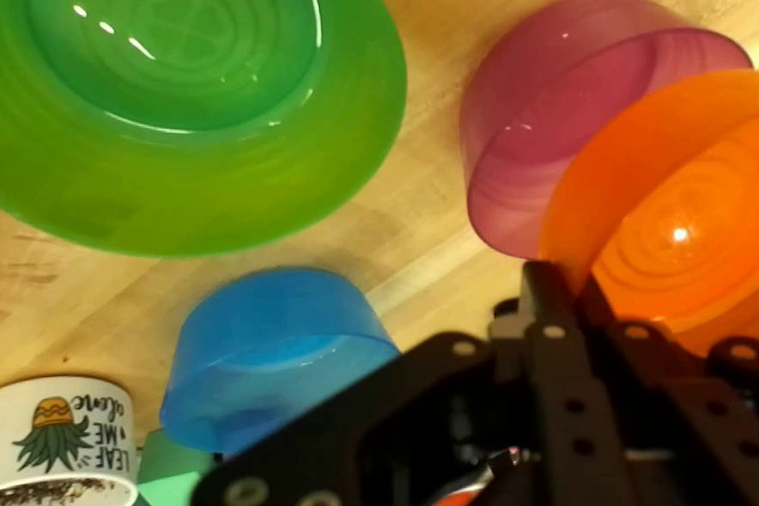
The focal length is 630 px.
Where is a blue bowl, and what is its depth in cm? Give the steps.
Pixel: (283, 332)
Opposite edges: (159, 413), (359, 291)
Size in the image = √((359 - 159)² + (413 - 291)²) = 234 px
Actual size ≈ 10.6 cm
Depth = focal length · actual size / size in the image = 630 · 10.6 / 234 = 28.5 cm
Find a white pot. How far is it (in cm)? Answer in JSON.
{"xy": [39, 455], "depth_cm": 29.1}
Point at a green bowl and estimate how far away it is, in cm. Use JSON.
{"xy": [172, 176], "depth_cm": 22.0}
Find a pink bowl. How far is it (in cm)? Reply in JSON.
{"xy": [558, 112], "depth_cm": 27.4}
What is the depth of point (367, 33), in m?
0.190
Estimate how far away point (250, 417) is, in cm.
36.7
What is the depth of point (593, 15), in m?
0.222
